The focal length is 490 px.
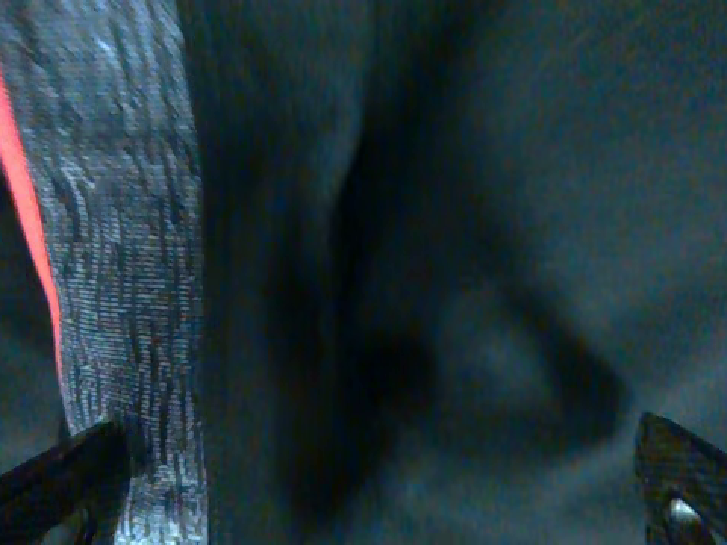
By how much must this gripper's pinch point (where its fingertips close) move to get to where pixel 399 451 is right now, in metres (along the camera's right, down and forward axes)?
(0.010, 0.013, 0.036)

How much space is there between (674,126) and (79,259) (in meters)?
0.126

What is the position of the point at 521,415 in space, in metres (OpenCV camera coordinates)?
(0.041, 0.037, 0.127)

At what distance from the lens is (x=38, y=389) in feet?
0.466

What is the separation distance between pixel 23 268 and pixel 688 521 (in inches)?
6.18

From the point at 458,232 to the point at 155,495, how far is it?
0.084 metres

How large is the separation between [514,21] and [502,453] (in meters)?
0.104

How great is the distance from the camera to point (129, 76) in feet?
0.263

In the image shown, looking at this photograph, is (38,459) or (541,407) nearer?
(38,459)

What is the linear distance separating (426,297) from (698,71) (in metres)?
0.076

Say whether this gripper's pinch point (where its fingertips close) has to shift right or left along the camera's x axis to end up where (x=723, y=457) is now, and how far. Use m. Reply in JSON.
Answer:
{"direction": "right", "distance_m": 0.056}

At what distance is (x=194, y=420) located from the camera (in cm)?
9.6

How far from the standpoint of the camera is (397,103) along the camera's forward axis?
102 mm

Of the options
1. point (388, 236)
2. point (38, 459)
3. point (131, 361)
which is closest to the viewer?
point (38, 459)

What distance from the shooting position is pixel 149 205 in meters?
0.087

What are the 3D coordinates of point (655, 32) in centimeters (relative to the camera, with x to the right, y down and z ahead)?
(6.1, -5.0, 10.2)

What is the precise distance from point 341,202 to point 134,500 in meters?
0.071

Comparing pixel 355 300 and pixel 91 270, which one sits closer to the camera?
pixel 91 270

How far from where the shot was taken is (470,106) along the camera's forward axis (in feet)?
0.346

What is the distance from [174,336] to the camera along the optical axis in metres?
0.093

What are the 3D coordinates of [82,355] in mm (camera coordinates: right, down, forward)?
(-54, 16, 94)

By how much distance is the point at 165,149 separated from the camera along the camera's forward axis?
0.084 m

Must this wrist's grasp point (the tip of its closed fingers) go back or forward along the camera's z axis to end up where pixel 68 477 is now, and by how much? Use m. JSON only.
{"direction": "back", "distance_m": 0.025}

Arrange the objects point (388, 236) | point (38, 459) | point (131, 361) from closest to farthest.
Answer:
point (38, 459) < point (131, 361) < point (388, 236)

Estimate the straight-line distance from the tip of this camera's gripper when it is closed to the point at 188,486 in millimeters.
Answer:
35

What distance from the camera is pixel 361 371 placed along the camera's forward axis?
123 mm
